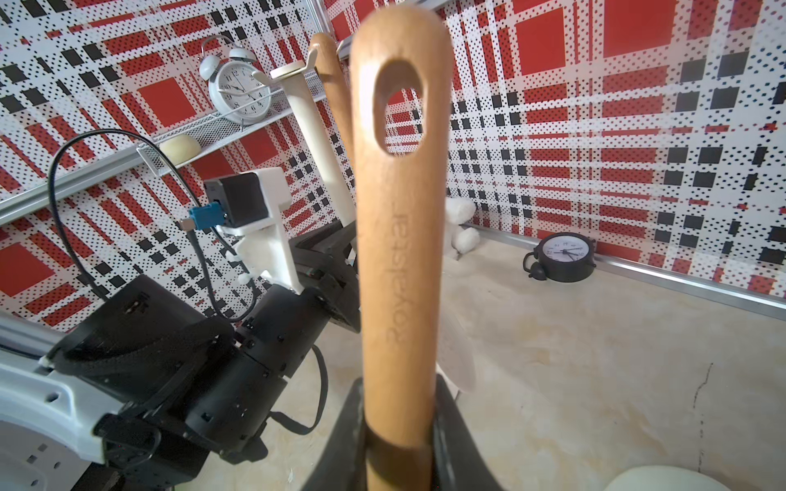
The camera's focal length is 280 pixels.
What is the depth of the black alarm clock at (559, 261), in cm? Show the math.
True size ≈ 9.0 cm
Edge pixels: (559, 233), (559, 281)
Size in pixels = 281 - 233 = 48 px
Distance = focal length * true size / size in pixels = 280 * 9.0 / 48 = 52.5 cm
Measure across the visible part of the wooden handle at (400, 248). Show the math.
True size ≈ 1.8 cm
Edge pixels: (358, 248), (441, 248)
Size in pixels = 441 - 358 = 83 px
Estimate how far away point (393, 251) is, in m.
0.057
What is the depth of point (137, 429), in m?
0.176
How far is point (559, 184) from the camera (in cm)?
52.7
